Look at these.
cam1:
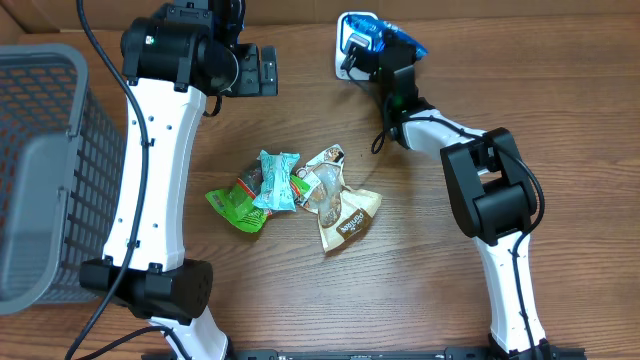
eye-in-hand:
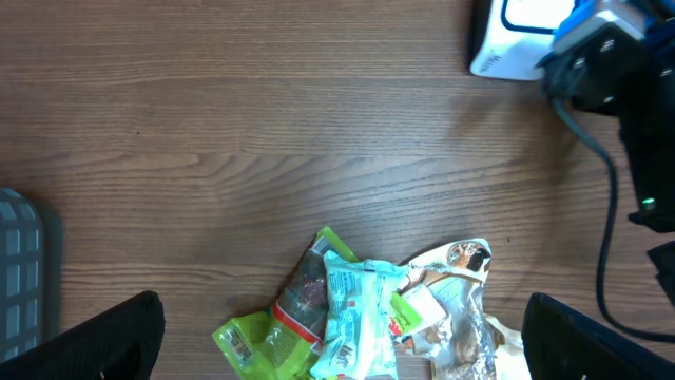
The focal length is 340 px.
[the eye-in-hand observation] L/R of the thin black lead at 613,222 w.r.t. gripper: Right.
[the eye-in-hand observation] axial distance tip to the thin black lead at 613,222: 10 in.
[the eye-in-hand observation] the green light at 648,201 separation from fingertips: 11 in.
